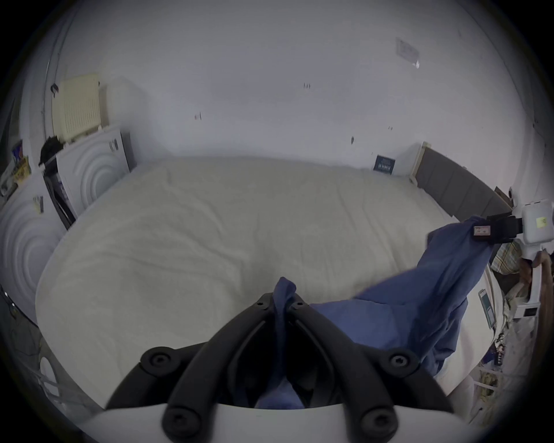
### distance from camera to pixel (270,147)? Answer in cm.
94.4 cm.

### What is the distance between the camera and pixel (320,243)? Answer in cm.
Maybe 41.2 cm.

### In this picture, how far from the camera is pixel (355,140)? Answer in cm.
It's 90.0 cm away.

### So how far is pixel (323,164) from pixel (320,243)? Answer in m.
That's roughly 0.674 m.

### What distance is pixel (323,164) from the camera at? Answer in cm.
About 92.6 cm from the camera.

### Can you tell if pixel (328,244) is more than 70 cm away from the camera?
no

